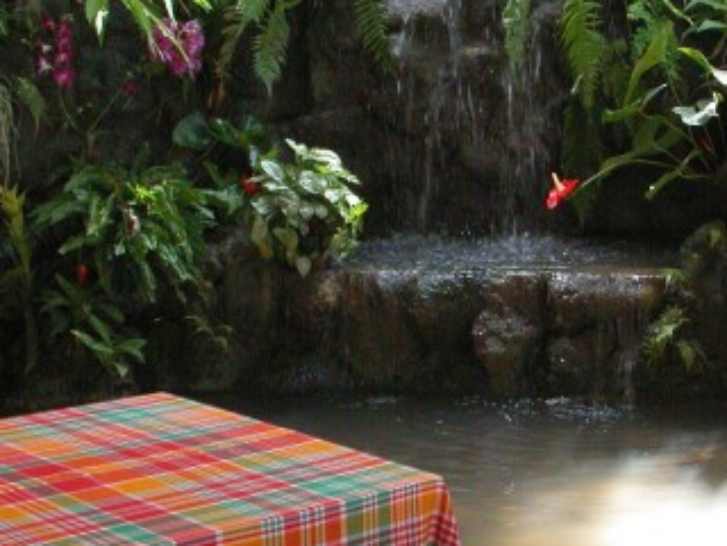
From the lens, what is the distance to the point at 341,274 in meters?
6.15

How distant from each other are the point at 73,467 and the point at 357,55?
4.50 meters

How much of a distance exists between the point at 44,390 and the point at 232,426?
334 cm

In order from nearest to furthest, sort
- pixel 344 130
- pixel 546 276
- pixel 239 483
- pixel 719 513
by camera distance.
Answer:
1. pixel 239 483
2. pixel 719 513
3. pixel 546 276
4. pixel 344 130

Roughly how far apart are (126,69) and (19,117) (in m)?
0.56

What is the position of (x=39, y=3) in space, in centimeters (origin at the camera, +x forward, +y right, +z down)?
(609, -122, -102)

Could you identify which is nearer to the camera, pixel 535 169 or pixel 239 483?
pixel 239 483

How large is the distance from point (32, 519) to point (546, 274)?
3.69 m

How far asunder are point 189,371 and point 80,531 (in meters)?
3.89

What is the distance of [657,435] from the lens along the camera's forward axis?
5.25 metres

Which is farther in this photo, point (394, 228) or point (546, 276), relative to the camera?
point (394, 228)

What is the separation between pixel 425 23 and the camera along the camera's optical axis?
689 cm

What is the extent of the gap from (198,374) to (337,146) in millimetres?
1327

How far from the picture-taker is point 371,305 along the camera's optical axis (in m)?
6.07

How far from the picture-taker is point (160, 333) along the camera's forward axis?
6190mm

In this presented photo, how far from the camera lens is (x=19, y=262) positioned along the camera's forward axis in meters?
6.07

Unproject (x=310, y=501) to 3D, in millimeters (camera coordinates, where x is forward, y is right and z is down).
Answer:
(2370, -77, 334)

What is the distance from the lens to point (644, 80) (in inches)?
259

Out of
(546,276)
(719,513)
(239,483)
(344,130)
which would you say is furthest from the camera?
(344,130)

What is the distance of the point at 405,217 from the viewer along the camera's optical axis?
22.9 ft

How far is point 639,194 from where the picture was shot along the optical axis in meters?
6.64

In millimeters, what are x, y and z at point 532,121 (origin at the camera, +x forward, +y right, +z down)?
(6826, 730, -651)
